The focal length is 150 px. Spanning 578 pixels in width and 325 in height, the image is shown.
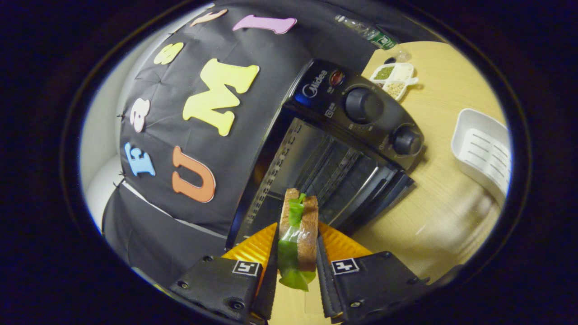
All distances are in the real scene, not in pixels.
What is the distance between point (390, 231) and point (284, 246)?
6.85 inches

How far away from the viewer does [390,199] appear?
0.16m

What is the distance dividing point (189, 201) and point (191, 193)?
98mm

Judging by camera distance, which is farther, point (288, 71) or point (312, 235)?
point (288, 71)

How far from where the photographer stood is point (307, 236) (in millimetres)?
111

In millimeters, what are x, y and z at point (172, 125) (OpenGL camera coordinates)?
(-582, 223, -499)

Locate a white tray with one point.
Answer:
[483, 149]

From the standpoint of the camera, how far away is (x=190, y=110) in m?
0.49

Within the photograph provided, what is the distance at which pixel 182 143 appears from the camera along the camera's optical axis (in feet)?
1.78

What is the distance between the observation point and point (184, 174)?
0.62m

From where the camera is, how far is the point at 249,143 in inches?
22.06

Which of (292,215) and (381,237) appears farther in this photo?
(381,237)

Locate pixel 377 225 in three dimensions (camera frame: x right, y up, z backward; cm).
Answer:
(14.5, -11.4, -19.2)

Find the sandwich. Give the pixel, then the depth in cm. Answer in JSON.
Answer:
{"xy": [298, 234], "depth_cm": 11.4}

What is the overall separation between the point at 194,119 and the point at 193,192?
1.504 ft

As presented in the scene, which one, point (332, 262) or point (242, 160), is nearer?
point (332, 262)

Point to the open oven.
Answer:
[316,171]

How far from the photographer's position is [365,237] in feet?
0.65

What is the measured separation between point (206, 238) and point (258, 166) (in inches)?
41.39

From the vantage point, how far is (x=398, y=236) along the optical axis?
14.3cm
